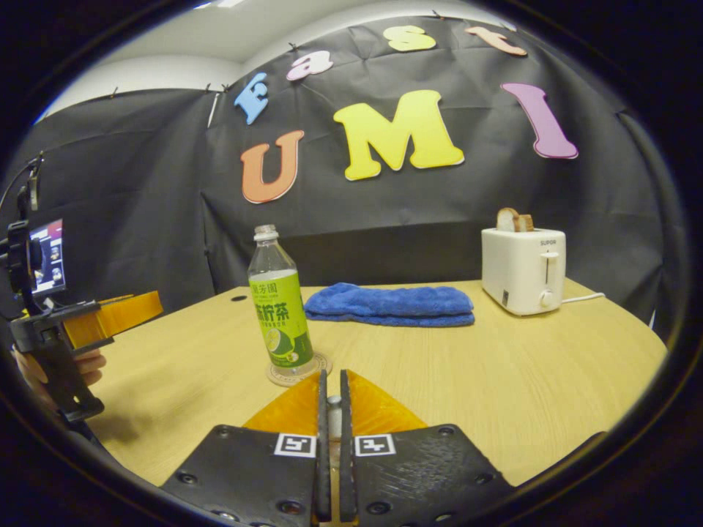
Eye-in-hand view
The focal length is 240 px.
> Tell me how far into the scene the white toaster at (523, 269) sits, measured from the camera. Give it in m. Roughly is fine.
0.33 metres
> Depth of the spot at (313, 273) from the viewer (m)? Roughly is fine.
0.81 metres
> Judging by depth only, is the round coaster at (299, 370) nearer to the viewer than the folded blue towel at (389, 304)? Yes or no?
yes
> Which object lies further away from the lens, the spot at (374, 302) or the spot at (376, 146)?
the spot at (376, 146)
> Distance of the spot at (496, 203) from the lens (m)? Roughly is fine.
0.53 metres
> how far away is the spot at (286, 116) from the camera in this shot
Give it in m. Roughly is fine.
0.81 metres
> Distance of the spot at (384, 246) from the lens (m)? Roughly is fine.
0.69 metres
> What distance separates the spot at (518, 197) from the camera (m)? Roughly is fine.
0.49 metres
